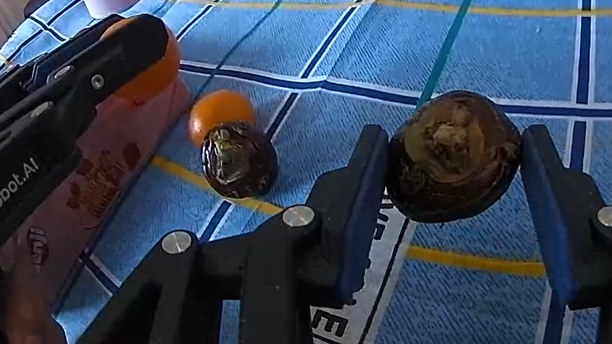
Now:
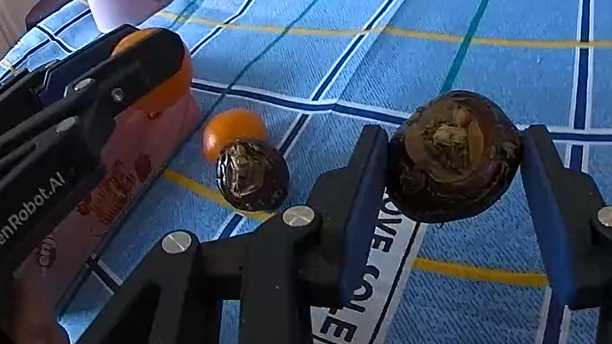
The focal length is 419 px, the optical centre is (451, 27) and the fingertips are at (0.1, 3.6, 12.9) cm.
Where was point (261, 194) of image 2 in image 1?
[247, 180]
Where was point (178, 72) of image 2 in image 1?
[163, 57]
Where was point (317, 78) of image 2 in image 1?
[306, 55]
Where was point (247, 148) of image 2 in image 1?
[231, 132]
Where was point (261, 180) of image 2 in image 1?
[247, 166]
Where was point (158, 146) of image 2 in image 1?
[145, 134]
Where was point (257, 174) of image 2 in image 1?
[243, 159]
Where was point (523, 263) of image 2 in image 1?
[522, 251]
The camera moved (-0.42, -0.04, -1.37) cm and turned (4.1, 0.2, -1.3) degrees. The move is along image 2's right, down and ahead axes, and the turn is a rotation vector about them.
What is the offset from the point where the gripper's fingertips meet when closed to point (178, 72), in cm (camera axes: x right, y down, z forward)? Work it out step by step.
In image 1: (163, 57)
Lens distortion: too large to triangulate
Estimated depth ≈ 14.0 cm
Right of the camera ≈ -10.8 cm
Down from the camera ≈ 1.8 cm
From the fingertips = (right, down, depth) − fingertips = (-10.8, 1.8, 14.0) − (0.1, 3.6, 12.9) = (-10.9, -1.8, 1.1) cm
Between the fingers? no
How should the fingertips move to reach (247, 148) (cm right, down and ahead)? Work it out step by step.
In image 1: (231, 132)
Lens distortion: too large to triangulate
Estimated depth ≈ 17.3 cm
Right of the camera ≈ -9.5 cm
Down from the camera ≈ 5.6 cm
From the fingertips = (right, down, depth) − fingertips = (-9.5, 5.6, 17.3) − (0.1, 3.6, 12.9) = (-9.6, 2.0, 4.4) cm
Between the fingers? no
